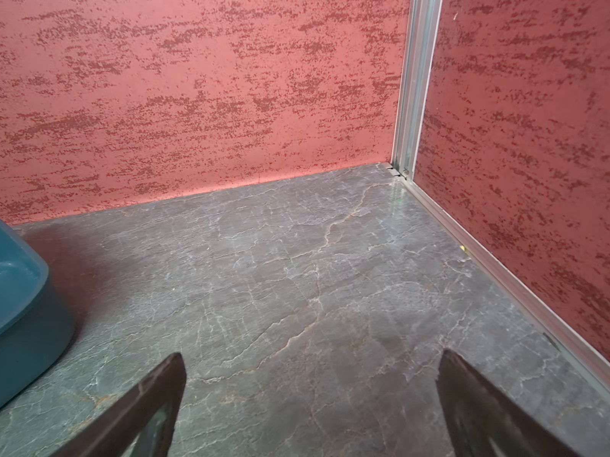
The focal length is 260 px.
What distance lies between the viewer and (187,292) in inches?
10.87

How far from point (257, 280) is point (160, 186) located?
11.50 inches

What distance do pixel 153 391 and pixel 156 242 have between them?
0.308m

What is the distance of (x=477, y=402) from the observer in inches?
2.86

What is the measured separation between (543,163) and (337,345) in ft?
0.884

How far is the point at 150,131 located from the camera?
0.396 meters

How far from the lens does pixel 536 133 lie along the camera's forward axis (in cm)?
26.0

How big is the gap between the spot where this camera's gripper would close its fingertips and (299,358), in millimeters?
129

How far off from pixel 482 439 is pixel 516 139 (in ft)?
1.033

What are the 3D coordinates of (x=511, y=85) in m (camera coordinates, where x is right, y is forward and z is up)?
(0.227, 0.277, 0.147)

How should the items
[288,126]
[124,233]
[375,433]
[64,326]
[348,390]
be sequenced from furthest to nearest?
[288,126], [124,233], [64,326], [348,390], [375,433]

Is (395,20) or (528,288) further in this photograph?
(395,20)

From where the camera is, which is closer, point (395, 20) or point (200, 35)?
point (200, 35)

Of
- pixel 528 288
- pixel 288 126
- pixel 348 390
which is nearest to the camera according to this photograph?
pixel 348 390

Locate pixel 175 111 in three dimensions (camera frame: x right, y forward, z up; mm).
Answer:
(-196, 387, 166)

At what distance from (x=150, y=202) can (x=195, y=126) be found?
138mm

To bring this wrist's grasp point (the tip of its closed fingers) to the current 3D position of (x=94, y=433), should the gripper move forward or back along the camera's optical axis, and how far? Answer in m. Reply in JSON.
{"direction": "back", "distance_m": 0.033}

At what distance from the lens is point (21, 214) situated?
436 mm

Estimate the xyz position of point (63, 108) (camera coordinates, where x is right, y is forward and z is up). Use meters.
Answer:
(-0.339, 0.359, 0.158)

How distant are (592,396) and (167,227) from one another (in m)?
0.451

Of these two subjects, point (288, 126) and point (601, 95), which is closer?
point (601, 95)

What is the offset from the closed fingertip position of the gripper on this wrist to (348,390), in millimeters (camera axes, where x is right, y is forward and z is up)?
(32, 98, -64)

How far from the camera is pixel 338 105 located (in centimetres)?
43.0

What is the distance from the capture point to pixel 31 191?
415mm

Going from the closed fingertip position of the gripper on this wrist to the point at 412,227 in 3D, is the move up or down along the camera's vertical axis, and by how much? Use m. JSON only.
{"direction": "up", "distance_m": 0.050}

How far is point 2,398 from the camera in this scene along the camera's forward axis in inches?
7.80

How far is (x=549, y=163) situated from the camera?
25.5 centimetres
